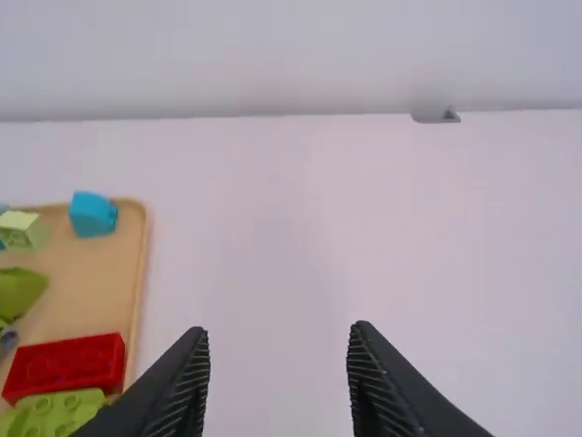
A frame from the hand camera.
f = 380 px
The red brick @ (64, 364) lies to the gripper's left.
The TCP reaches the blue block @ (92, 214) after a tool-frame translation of 7 inches to the left, 3 inches down and 9 inches forward.
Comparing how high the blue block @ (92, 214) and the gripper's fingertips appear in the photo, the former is higher.
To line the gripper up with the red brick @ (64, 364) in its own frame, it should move 5 inches to the left and 5 inches down.
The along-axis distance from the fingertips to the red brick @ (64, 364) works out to 4 inches.
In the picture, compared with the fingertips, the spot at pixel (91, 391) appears lower.
